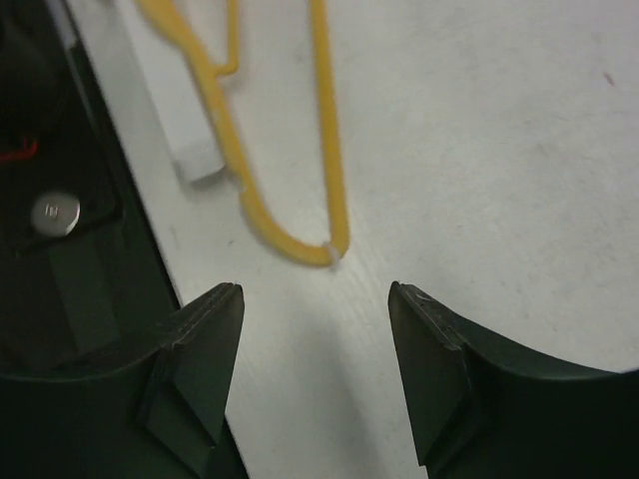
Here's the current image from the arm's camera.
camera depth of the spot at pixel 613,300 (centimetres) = 25.5
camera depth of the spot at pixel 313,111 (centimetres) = 28.1
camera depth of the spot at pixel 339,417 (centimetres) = 23.3
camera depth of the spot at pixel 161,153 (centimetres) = 26.9
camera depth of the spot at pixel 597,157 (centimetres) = 28.0
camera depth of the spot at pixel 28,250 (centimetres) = 24.9
